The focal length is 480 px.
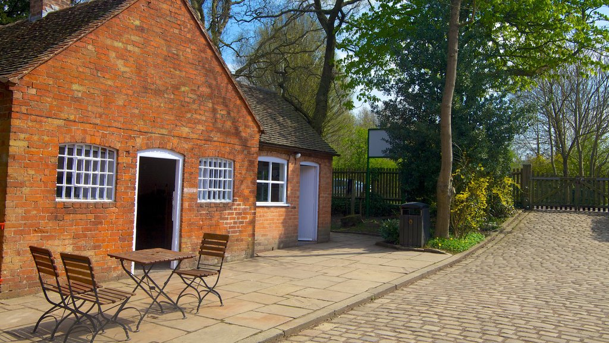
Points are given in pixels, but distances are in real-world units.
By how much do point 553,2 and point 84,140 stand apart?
15.6 metres

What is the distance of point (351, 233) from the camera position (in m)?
19.1

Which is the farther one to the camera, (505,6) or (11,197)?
(505,6)

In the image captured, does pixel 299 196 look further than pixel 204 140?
Yes

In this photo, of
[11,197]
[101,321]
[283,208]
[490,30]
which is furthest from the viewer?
[490,30]

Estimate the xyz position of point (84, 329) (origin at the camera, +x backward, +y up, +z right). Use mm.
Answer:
(-6105, -1989, -2768)

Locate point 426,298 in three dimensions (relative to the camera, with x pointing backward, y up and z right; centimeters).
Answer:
(-840, -220, 211)

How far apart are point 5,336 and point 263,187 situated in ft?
28.8

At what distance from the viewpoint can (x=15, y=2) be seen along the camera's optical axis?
790 inches

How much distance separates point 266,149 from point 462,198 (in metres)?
5.97

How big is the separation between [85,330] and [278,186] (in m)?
8.79

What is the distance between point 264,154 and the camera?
1376 cm

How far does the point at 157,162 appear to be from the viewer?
14.2m

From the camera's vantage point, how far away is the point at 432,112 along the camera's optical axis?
1669 cm

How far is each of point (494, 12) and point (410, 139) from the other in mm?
4925

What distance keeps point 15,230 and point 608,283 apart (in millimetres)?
10751

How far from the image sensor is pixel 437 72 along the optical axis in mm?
16859

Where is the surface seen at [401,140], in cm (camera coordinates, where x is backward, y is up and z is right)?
(-1750, 113, 349)

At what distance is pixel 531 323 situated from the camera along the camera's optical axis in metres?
6.72

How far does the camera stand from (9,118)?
25.0 ft

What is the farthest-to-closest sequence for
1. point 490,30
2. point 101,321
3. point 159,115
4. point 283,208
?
point 490,30 > point 283,208 > point 159,115 > point 101,321

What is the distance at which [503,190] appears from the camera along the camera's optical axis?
53.7 ft

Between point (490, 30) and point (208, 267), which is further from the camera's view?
point (490, 30)
